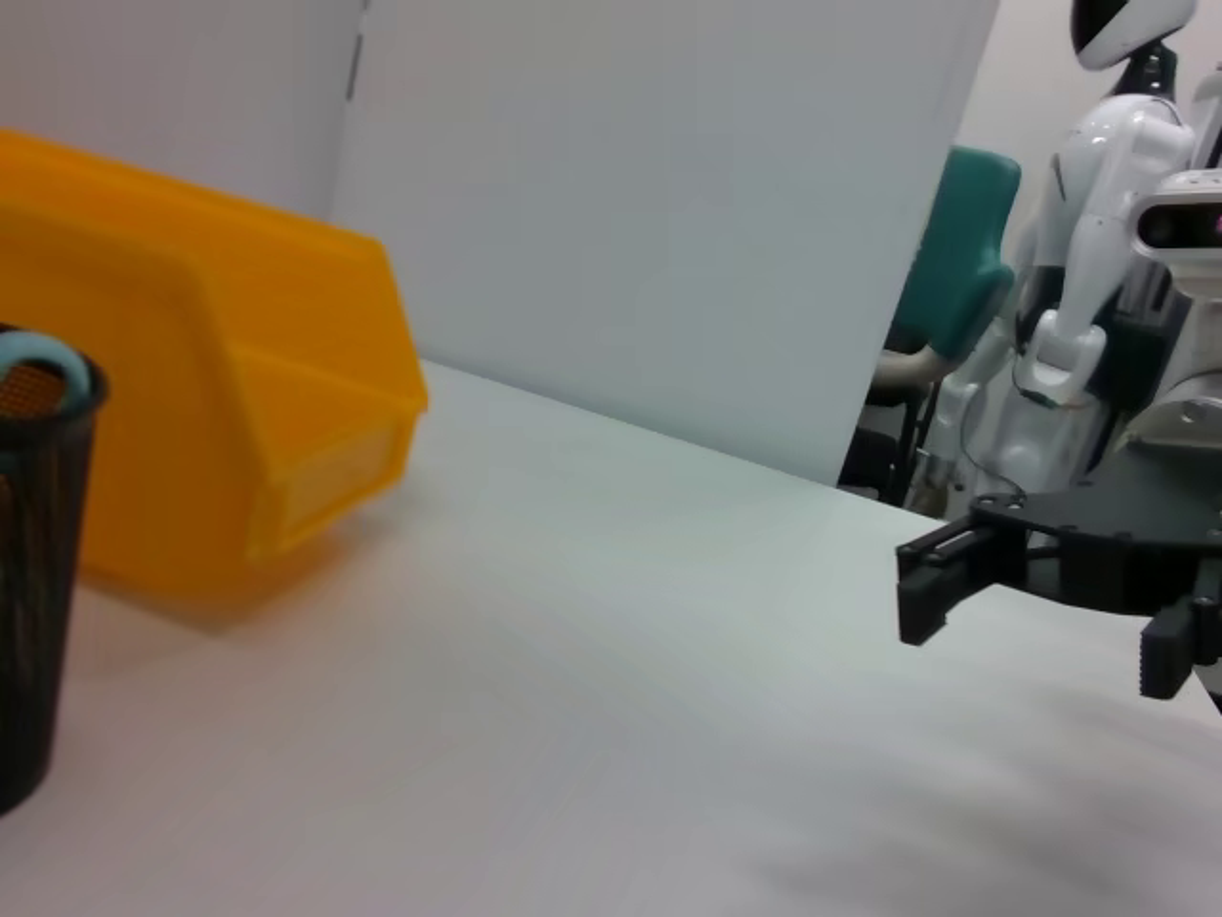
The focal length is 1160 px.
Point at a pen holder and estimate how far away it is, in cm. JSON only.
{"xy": [29, 574], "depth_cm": 26.2}
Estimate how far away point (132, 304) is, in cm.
36.2
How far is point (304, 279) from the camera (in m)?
0.485
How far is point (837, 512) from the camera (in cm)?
72.6
